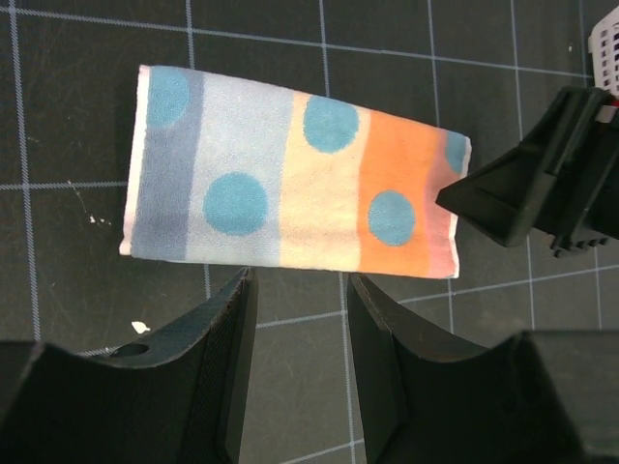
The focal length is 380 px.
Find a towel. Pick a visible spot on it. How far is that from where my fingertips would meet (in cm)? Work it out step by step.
Where the fingertips would meet: at (301, 280), depth ≈ 14.9 cm
Towel: at (252, 173), depth ≈ 26.5 cm
Ahead = object depth - fingertip depth = 26.5 - 14.9 = 11.6 cm
Right of the fingertips ≈ -3.7 cm
Down from the fingertips ≈ -6.0 cm
Distance = √(ahead² + right² + down²) = √(11.6² + (-3.7)² + (-6.0)²) = 13.6 cm
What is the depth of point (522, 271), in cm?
37.9
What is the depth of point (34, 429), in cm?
3.2
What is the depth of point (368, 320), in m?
0.098
